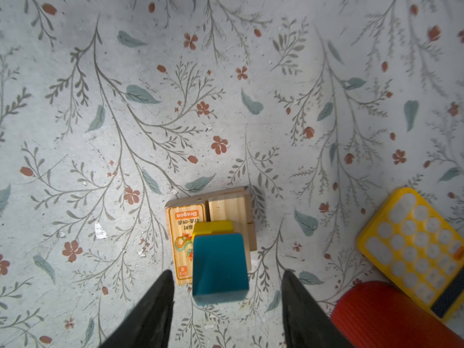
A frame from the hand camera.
The yellow calculator stays where it is. Does the teal block at column 220, row 276 need to be moved left or right to reach it?
Answer:
right
The teal block at column 220, row 276 wider than 0.7 inches? Yes or no?
Answer:
yes
If the robot picked up the yellow calculator and set it down at the teal block at column 220, row 276, would the object move farther from the camera or closer to the camera?
Answer:
closer
